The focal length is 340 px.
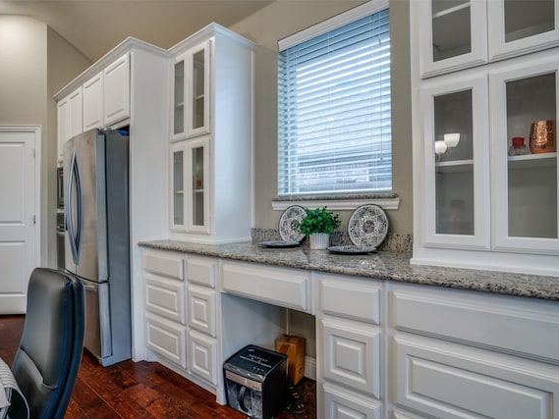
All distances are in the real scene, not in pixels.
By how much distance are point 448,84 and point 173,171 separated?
2171mm

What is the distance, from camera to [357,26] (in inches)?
88.6

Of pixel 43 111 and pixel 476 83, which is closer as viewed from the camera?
pixel 476 83

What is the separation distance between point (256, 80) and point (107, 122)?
1.36 m

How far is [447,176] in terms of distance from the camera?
1507 mm

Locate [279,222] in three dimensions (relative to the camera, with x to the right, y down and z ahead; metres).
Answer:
(0.00, 0.10, 2.57)

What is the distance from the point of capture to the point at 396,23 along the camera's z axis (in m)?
2.04

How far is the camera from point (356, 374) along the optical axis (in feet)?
4.90

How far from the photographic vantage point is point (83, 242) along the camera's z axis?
2.79m

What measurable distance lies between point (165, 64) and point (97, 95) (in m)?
0.77

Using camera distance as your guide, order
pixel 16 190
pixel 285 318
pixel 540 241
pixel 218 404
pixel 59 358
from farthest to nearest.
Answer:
1. pixel 16 190
2. pixel 285 318
3. pixel 218 404
4. pixel 540 241
5. pixel 59 358

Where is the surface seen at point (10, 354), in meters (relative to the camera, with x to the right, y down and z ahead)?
(-2.23, 1.21, 2.87)

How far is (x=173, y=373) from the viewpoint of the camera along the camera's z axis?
2.50m

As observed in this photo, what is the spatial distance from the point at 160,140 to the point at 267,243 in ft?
4.44

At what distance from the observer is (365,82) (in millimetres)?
2209

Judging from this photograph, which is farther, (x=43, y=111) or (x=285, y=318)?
(x=43, y=111)

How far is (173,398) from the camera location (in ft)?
7.08

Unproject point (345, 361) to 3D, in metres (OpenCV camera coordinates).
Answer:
(0.30, 0.69, 1.52)

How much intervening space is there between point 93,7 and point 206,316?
326 centimetres

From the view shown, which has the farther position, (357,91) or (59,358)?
(357,91)

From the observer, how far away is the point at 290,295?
5.65 feet

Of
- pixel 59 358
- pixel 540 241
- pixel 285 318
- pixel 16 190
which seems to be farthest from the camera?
pixel 16 190

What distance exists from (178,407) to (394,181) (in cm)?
189
